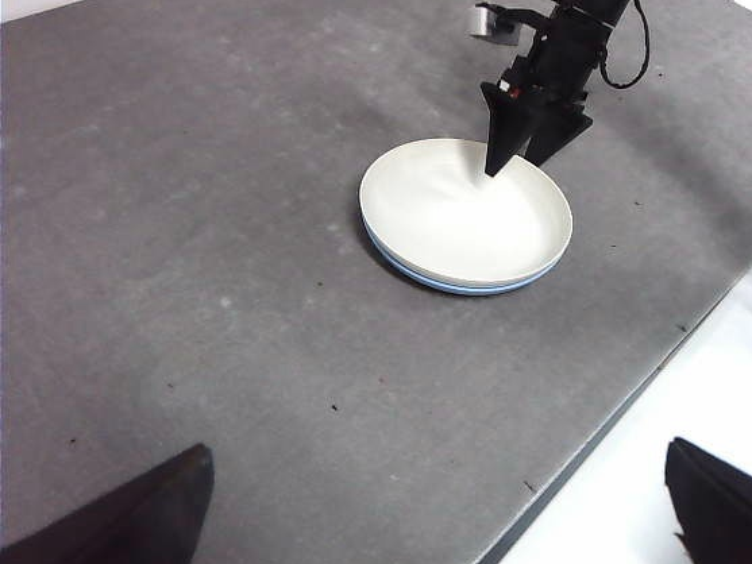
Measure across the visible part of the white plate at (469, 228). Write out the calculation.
True size ≈ 20.0 cm
Edge pixels: (365, 177), (564, 250)
Size in pixels = sqrt((564 - 365)^2 + (250 - 177)^2) = 212 px
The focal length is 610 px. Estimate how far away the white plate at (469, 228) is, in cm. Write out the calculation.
Depth = focal length * true size / size in pixels = 610 * 20.0 / 212 = 57.5 cm
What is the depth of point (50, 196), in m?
0.558
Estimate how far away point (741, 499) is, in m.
0.095
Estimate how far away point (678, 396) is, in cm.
52.2
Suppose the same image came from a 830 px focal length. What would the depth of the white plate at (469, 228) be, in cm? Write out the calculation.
Depth = focal length * true size / size in pixels = 830 * 20.0 / 212 = 78.3 cm
